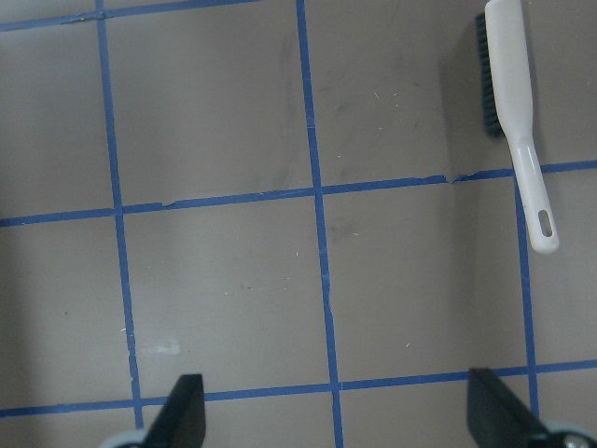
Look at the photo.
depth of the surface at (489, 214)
about 0.514 m

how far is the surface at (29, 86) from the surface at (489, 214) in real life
about 0.576 m

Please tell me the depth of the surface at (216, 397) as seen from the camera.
about 0.531 m

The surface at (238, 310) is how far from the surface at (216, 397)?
about 0.111 m

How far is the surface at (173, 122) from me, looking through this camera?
about 0.522 m

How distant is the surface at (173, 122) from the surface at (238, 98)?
about 0.084 m

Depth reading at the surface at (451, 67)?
about 0.510 m

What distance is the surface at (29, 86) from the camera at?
about 0.525 m

